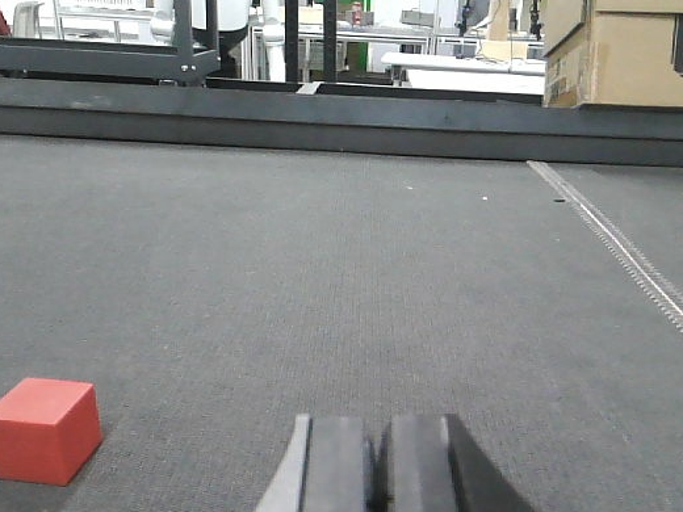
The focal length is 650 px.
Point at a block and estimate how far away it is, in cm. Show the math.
Location: (41, 432)
Edge pixels: (42, 378), (42, 483)
Size in the image = 483 - 378 = 105 px
True size: about 5.1 cm
Depth = focal length * true size / size in the image = 650 * 5.1 / 105 = 31.6 cm
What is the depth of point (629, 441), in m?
0.355
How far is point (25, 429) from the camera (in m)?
0.295
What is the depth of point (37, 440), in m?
0.297
